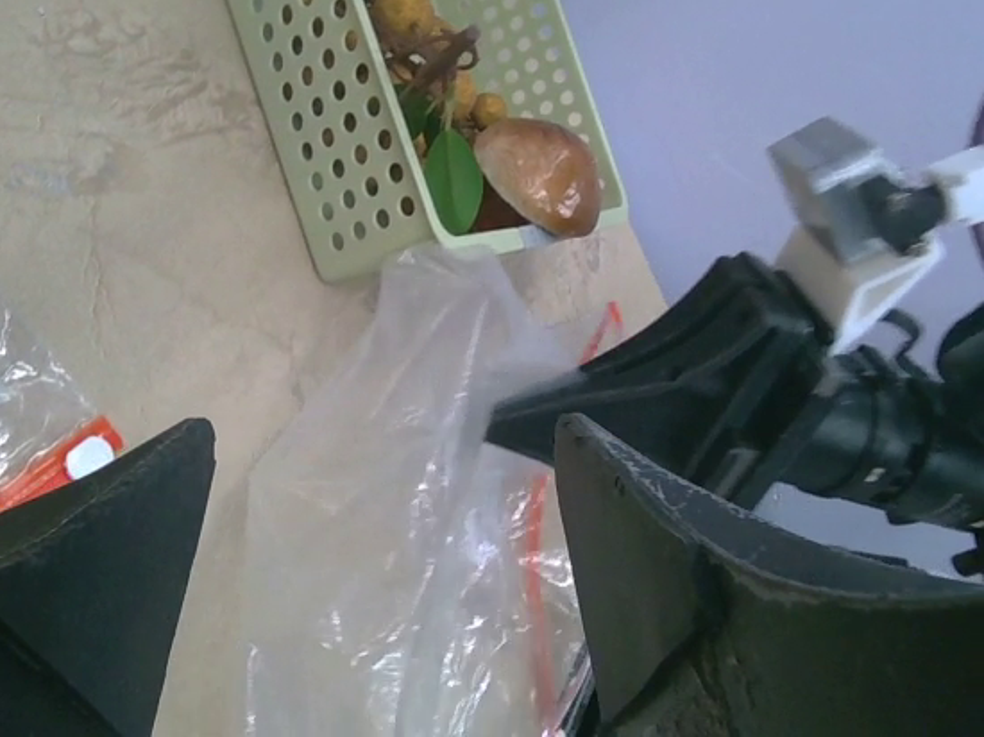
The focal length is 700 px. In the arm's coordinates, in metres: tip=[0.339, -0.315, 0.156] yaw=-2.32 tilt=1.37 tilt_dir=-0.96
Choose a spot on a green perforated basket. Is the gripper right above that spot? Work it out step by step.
Green perforated basket: pixel (346, 151)
Spot straight below the gripper: (102, 511)
Gap right in the picture ≈ 0.055 m
Gap up in the picture ≈ 0.154 m
Picture right, in the arm's axes = (cos(yaw), sin(yaw)) = (cos(-2.32), sin(-2.32)) = (-0.681, -0.732)
Picture up, in the arm's axes = (-sin(yaw), cos(yaw)) = (0.732, -0.681)
Move = gap right × picture right + gap up × picture up = 0.055 × (-0.681, -0.732) + 0.154 × (0.732, -0.681) = (0.075, -0.145) m
Target = tip + move = (0.339, -0.315) + (0.075, -0.145) = (0.414, -0.460) m
Distance to move = √(0.075² + (-0.145)²) = 0.163 m
Lined up (within 0.02 m)? 0.163 ≥ 0.02, so no
